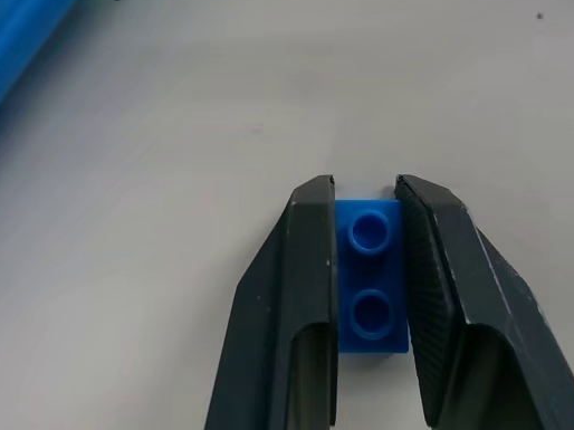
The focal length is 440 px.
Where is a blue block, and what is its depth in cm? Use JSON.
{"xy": [371, 278], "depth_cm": 8.7}
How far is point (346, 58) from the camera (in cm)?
11.2
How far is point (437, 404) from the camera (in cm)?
6.7
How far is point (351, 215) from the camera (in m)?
0.09
